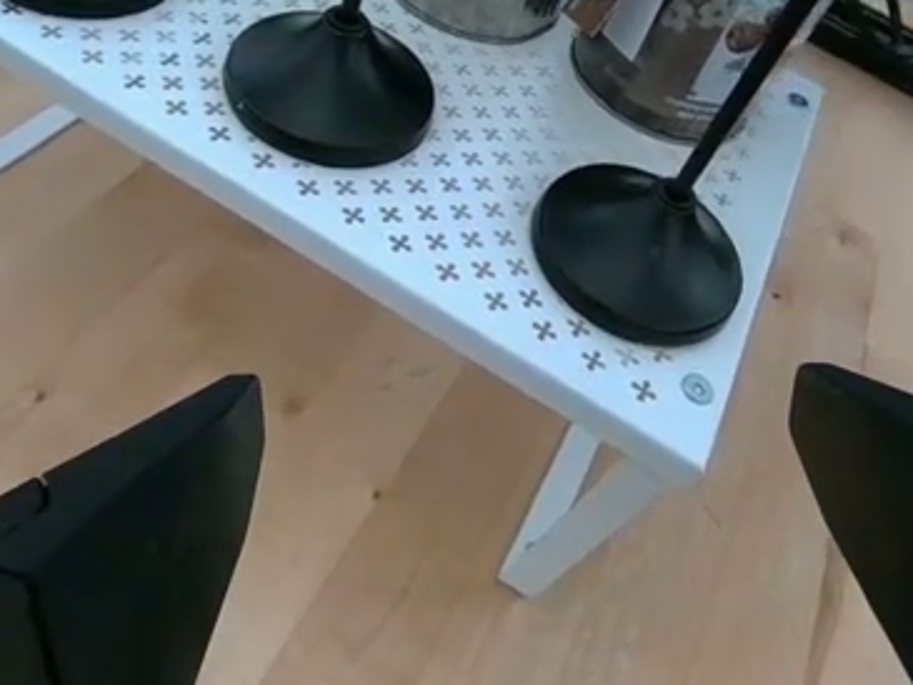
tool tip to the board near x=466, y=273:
12.7 cm.
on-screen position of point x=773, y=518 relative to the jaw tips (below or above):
Below.
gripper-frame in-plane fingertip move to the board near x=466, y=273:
0.5 cm left, 3.0 cm down.
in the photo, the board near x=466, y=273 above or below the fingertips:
Above.
